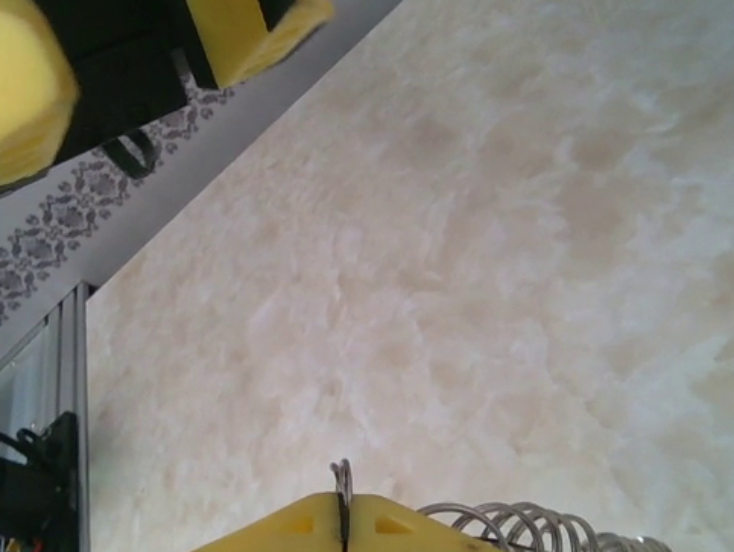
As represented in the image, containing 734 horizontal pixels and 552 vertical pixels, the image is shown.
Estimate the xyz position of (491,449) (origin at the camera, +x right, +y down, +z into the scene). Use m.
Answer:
(0.069, 0.096, 0.331)

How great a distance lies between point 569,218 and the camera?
383 millimetres

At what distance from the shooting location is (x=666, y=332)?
1.021 ft

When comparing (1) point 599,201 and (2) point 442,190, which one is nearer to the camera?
(1) point 599,201

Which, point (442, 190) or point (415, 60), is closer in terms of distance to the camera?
point (442, 190)

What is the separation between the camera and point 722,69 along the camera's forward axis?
376 mm

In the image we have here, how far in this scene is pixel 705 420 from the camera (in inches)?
11.00

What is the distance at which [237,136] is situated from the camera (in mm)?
722

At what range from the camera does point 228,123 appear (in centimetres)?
71.2

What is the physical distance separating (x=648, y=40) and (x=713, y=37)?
0.138 feet

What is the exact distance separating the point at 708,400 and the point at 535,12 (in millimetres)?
359

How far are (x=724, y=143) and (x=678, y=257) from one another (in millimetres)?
77

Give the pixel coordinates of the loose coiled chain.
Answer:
(572, 545)

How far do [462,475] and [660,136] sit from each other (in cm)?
23.9

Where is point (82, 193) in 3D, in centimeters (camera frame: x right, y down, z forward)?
(-33.8, -9.7, 69.9)

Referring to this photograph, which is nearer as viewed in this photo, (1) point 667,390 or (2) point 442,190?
(1) point 667,390

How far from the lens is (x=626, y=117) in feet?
1.31

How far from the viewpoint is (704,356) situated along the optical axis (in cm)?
29.5
